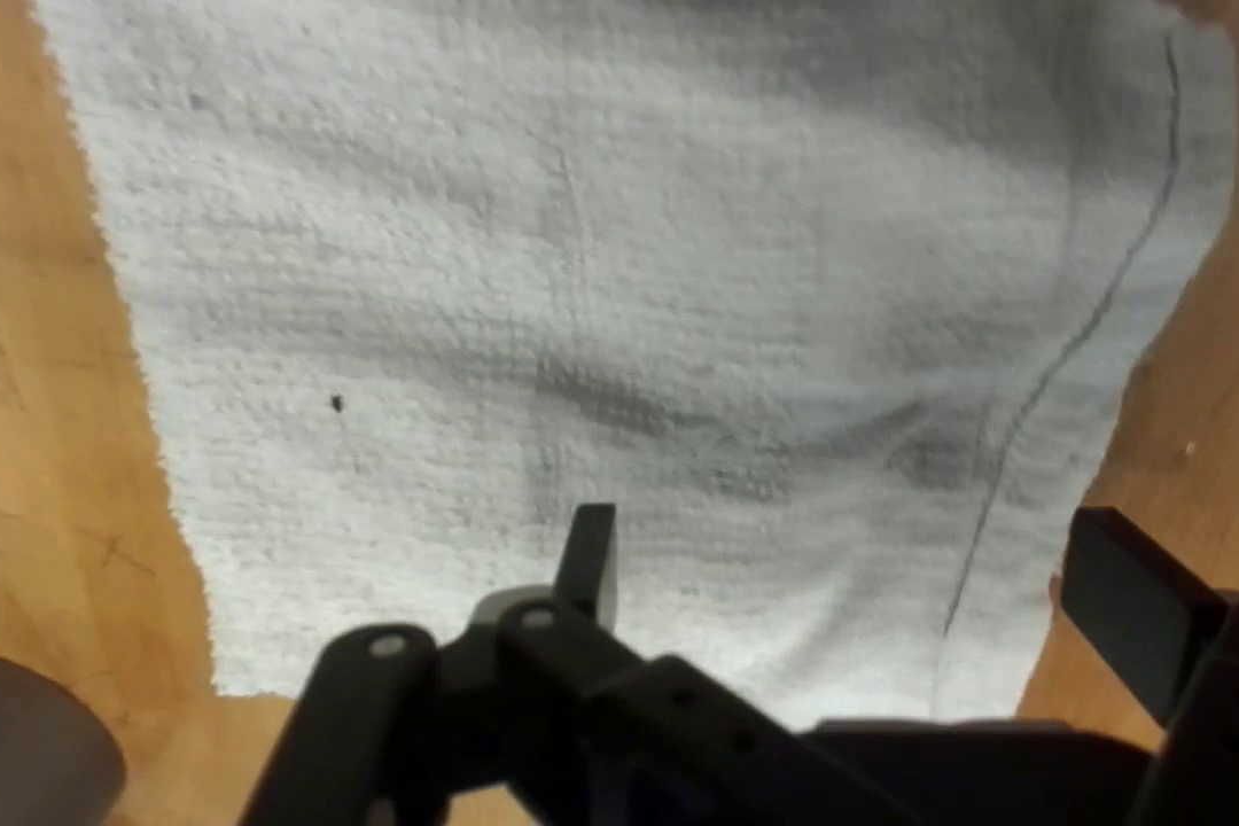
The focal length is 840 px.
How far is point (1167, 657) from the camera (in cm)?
12.8
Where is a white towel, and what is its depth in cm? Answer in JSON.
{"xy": [636, 264], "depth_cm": 17.5}
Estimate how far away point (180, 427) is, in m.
0.207
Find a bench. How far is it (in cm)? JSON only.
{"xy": [39, 426], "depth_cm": 21.7}
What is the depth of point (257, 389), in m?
0.198
